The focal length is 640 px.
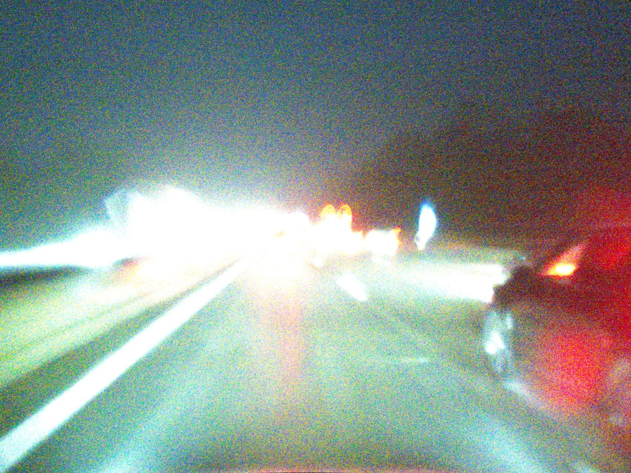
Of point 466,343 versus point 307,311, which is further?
point 307,311

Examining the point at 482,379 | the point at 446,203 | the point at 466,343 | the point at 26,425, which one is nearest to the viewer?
the point at 26,425

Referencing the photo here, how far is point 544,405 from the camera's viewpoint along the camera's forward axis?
5678 millimetres

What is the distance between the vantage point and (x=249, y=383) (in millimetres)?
6536

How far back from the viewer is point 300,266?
1167 inches

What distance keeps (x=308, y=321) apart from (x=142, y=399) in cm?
558

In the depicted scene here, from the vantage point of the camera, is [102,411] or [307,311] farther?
[307,311]

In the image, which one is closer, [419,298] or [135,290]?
[135,290]

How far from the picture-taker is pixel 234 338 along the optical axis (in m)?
9.40

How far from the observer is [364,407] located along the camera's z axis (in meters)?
5.72

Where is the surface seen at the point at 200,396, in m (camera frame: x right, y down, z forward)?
(-1.09, 1.44, 5.99)

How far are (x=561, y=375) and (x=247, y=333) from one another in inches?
213

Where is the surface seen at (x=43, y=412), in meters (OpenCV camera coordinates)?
(-2.31, 1.42, 5.37)

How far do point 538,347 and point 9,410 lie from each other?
15.4ft

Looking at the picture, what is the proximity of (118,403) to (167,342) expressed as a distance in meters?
3.17

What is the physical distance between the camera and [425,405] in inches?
232

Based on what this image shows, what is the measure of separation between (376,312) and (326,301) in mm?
2099

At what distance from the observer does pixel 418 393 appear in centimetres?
629

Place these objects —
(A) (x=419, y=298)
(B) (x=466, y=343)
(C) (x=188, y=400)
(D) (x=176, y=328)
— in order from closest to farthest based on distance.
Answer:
1. (C) (x=188, y=400)
2. (B) (x=466, y=343)
3. (D) (x=176, y=328)
4. (A) (x=419, y=298)

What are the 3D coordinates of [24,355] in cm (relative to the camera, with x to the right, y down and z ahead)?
(-316, 123, 683)

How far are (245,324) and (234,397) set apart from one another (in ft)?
15.7

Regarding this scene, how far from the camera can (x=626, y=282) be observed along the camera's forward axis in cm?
493

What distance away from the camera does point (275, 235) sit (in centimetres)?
2948
